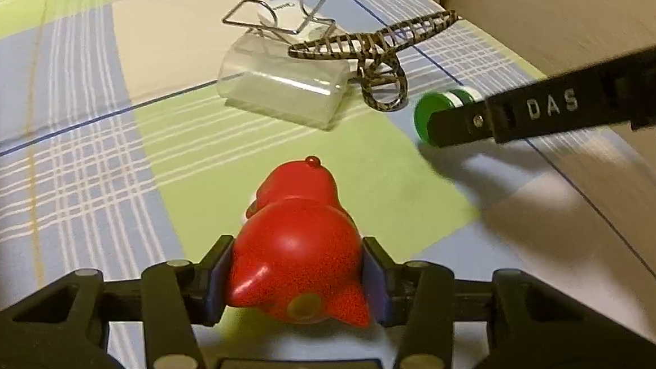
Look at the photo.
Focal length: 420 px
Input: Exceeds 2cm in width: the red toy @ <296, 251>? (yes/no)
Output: Yes.
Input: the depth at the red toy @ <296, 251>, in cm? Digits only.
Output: 12.4
